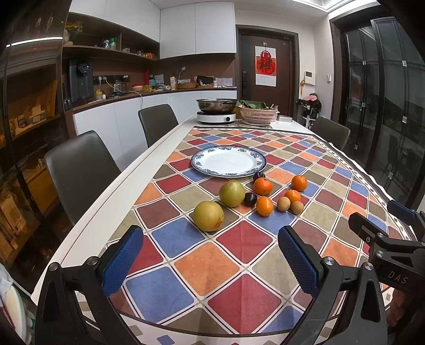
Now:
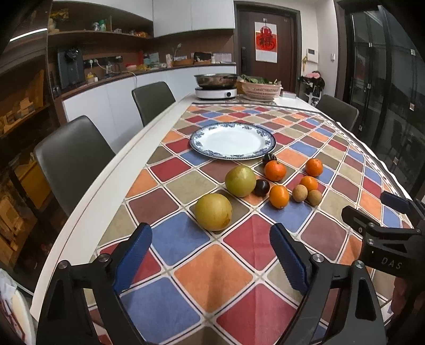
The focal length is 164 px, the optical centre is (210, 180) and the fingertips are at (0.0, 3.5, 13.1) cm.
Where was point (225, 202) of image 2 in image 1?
[218, 208]
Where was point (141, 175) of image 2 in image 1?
[148, 187]
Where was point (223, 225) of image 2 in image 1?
[215, 226]
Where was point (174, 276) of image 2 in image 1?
[174, 266]
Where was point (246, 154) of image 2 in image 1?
[239, 172]
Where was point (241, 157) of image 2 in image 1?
[234, 175]
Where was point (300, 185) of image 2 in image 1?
[283, 197]
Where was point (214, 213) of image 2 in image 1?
[209, 216]
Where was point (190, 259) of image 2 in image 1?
[188, 253]
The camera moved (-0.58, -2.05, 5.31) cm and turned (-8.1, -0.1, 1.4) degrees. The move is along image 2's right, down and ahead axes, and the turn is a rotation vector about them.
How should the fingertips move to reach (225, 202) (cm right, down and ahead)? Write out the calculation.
In image 1: (218, 208)
Lens distortion: small
With the camera's turn undone = (218, 208) rotated by (8.1, 0.1, -1.4) degrees = (219, 184)
Disparity in y = 184 − 202 = -18 px
Pixels from centre = 184 − 180 = 4 px
Depth = (focal length × move down − pixels from centre × move ahead) ÷ disparity = (164 × (-2.05) − 4 × 5.31) ÷ (-18) = (-336.2 − 21.24) ÷ (-18) = -357.44 ÷ (-18) = 19.9 cm
Right of the camera = (x − centre x) × depth ÷ focal length = (225 − 210) × 19.9 ÷ 164 = 1.8 cm
Down from the camera = (y − centre y) × depth ÷ focal length = (202 − 180) × 19.9 ÷ 164 = 2.7 cm
Offset = (right, down, depth) − fingertips = (1.8, 2.7, 19.9) − (0.0, 3.5, 13.1) = (1.8, -0.8, 6.8) cm
Between the fingers? no
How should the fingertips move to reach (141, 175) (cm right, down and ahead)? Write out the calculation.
In image 1: (148, 187)
Lens distortion: too large to triangulate
Estimated depth ≈ 31.7 cm
Right of the camera ≈ -14.3 cm
Down from the camera ≈ -1.1 cm
Offset = (right, down, depth) − fingertips = (-14.3, -1.1, 31.7) − (0.0, 3.5, 13.1) = (-14.3, -4.6, 18.6) cm
Between the fingers? no
